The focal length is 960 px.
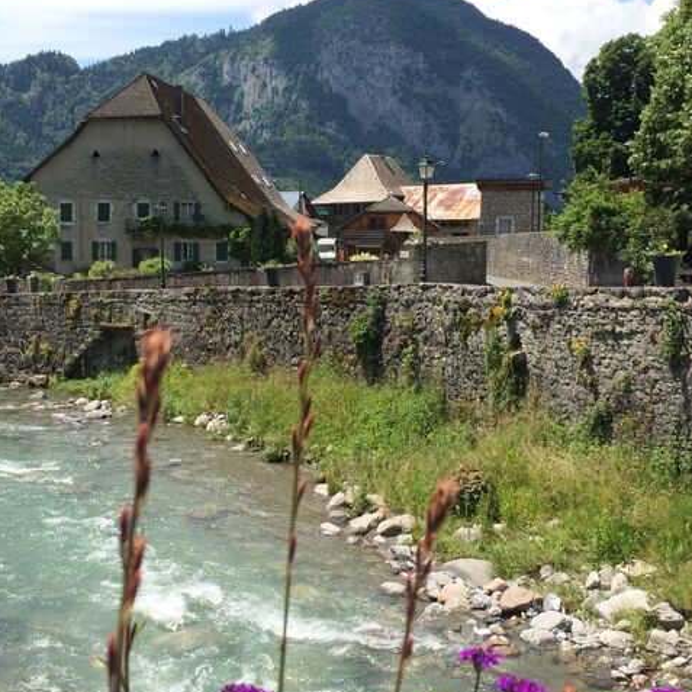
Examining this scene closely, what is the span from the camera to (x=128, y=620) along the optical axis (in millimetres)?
1665

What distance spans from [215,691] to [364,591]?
10.1ft

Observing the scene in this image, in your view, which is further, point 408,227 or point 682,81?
point 408,227

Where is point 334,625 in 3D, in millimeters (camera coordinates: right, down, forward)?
(-131, 3094, 10720)

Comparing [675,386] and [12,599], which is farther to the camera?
[675,386]

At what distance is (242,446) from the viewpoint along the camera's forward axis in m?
20.3

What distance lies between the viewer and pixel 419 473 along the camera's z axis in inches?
607

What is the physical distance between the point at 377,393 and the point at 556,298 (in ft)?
16.6

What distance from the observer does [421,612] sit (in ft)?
37.1

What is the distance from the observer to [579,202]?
28307mm

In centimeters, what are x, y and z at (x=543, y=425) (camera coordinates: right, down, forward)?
(320, 129, 1579)

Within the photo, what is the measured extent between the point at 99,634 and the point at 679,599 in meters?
6.29

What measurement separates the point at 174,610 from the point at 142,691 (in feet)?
6.14

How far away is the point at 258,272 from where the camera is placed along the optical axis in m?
29.3

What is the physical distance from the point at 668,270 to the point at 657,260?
0.25 m

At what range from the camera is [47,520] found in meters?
14.6

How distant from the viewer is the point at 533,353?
1649cm

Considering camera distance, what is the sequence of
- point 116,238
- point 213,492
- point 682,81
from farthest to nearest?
point 116,238, point 682,81, point 213,492

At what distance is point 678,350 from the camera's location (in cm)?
1363

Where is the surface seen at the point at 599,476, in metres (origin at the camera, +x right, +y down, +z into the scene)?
(3.49, 1.80, 13.43)

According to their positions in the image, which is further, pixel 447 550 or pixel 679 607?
pixel 447 550

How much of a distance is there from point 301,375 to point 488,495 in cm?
1240

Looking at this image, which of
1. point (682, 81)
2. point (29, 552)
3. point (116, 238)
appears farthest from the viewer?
point (116, 238)
